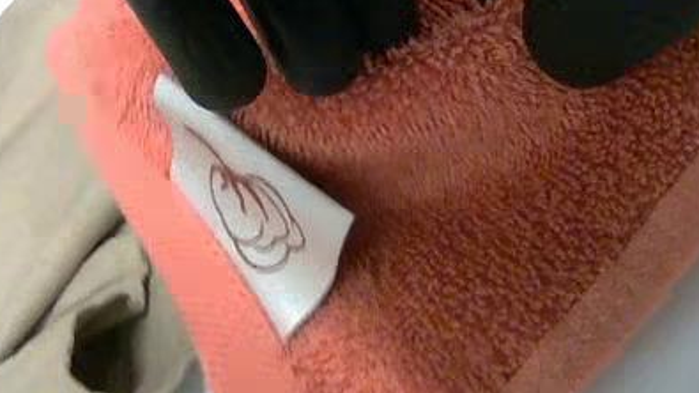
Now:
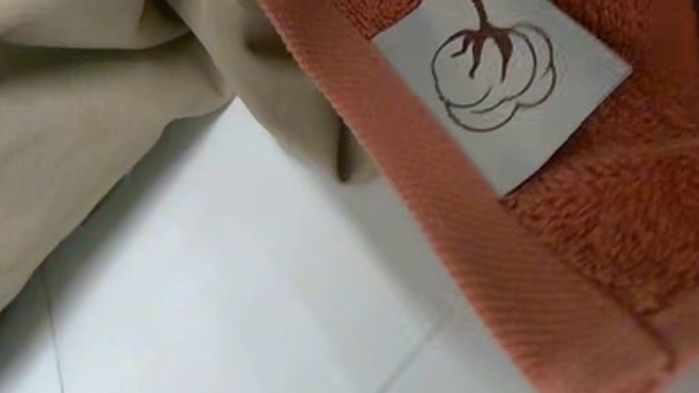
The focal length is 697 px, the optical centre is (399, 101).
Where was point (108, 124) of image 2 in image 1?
out of view
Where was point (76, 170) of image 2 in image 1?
out of view
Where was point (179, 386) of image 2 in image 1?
out of view
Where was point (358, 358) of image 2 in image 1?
out of view
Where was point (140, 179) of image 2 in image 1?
out of view
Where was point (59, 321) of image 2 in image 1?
out of view
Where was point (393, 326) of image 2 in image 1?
out of view
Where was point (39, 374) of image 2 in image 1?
out of view
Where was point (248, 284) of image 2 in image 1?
out of view
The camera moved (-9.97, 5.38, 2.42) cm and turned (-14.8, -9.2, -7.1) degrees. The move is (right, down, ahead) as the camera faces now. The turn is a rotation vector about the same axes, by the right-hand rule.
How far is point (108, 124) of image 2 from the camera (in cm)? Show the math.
Match in image 1: out of view, so can't triangulate
Estimated depth: about 20.5 cm
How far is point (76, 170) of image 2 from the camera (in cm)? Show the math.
Match in image 1: out of view, so can't triangulate
Estimated depth: about 20.3 cm
